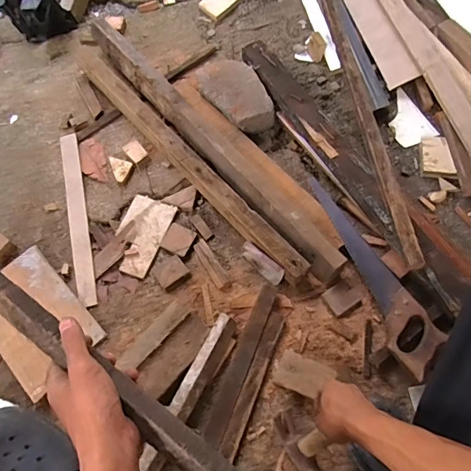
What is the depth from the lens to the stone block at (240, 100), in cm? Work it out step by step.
Opposite edges: (208, 63), (272, 127)
Real span across the line of sight ≈ 21.4 cm
Span in the image = sqrt((272 - 208)^2 + (127 - 63)^2) = 91 px
Focal length ≈ 430 px
Depth = focal length * real span / span in the image = 430 * 21.4 / 91 = 101.1 cm
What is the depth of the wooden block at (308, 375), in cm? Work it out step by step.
Opposite edges: (282, 355), (335, 379)
Real span across the line of sight ≈ 10.2 cm
Span in the image = sqrt((335 - 282)^2 + (379 - 355)^2) = 58 px
Depth = focal length * real span / span in the image = 430 * 10.2 / 58 = 75.6 cm
